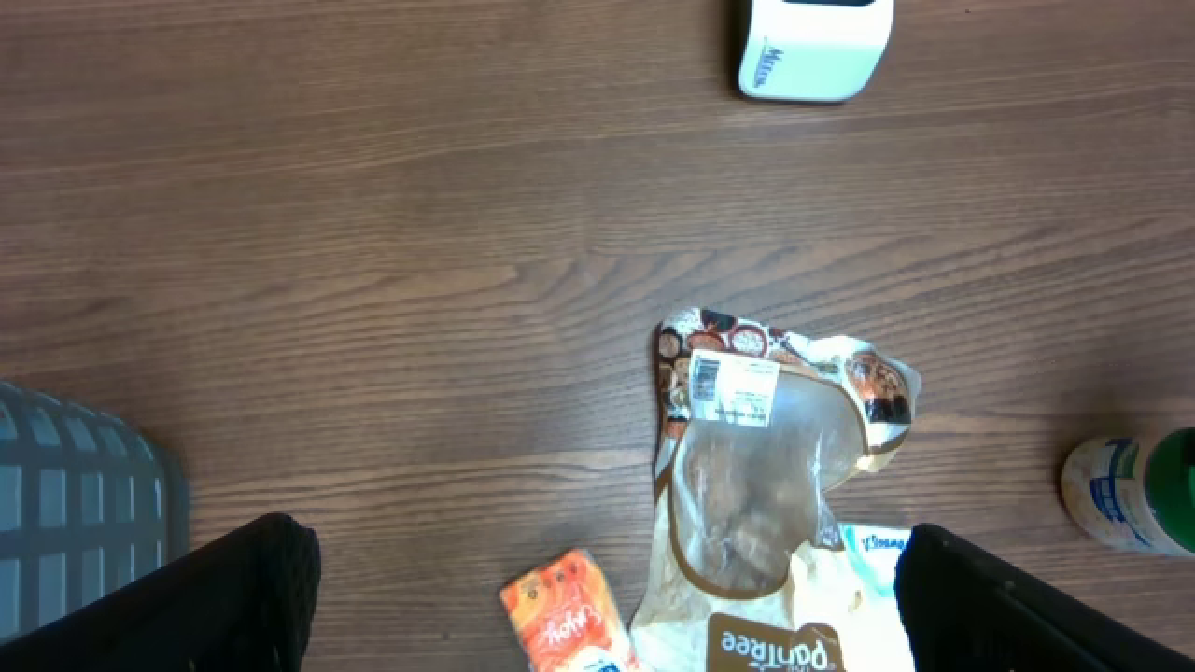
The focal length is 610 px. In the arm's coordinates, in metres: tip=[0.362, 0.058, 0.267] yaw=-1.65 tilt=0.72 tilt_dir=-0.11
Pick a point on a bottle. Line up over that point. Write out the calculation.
Bottle: pixel (1126, 476)
Spot straight below the gripper: (583, 514)
Gap right in the picture ~ 0.295 m
Gap up in the picture ~ 0.021 m
Picture right, in the arm's axes = (cos(yaw), sin(yaw)) = (cos(-1.65), sin(-1.65)) = (-0.079, -0.997)
Picture up, in the arm's axes = (-sin(yaw), cos(yaw)) = (0.997, -0.079)
Move = gap right * picture right + gap up * picture up = 0.295 * (-0.079, -0.997) + 0.021 * (0.997, -0.079) = (-0.002, -0.296) m
Goal = tip + move = (0.362, 0.058) + (-0.002, -0.296) = (0.360, -0.238) m
Distance to move = sqrt((-0.002)**2 + (-0.296)**2) = 0.296 m
Lined up before moving (within 0.02 m)? 0.296 >= 0.02, so no
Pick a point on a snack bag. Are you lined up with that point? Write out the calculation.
Snack bag: pixel (787, 404)
Spot straight below the gripper: (583, 514)
Gap right in the picture ~ 0.104 m
Gap up in the picture ~ 0.056 m
Picture right, in the arm's axes = (cos(yaw), sin(yaw)) = (cos(-1.65), sin(-1.65)) = (-0.079, -0.997)
Picture up, in the arm's axes = (-sin(yaw), cos(yaw)) = (0.997, -0.079)
Move = gap right * picture right + gap up * picture up = 0.104 * (-0.079, -0.997) + 0.056 * (0.997, -0.079) = (0.048, -0.108) m
Goal = tip + move = (0.362, 0.058) + (0.048, -0.108) = (0.410, -0.050) m
Distance to move = sqrt(0.048**2 + (-0.108)**2) = 0.118 m
Lined up (within 0.02 m)? 0.118 >= 0.02, so no
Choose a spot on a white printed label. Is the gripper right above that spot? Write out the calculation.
White printed label: pixel (732, 379)
Spot straight below the gripper: (583, 514)
Gap right in the picture ~ 0.079 m
Gap up in the picture ~ 0.071 m
Picture right, in the arm's axes = (cos(yaw), sin(yaw)) = (cos(-1.65), sin(-1.65)) = (-0.079, -0.997)
Picture up, in the arm's axes = (-sin(yaw), cos(yaw)) = (0.997, -0.079)
Move = gap right * picture right + gap up * picture up = 0.079 * (-0.079, -0.997) + 0.071 * (0.997, -0.079) = (0.065, -0.084) m
Goal = tip + move = (0.362, 0.058) + (0.065, -0.084) = (0.427, -0.026) m
Distance to move = sqrt(0.065**2 + (-0.084)**2) = 0.106 m
Lined up (within 0.02 m)? 0.106 >= 0.02, so no
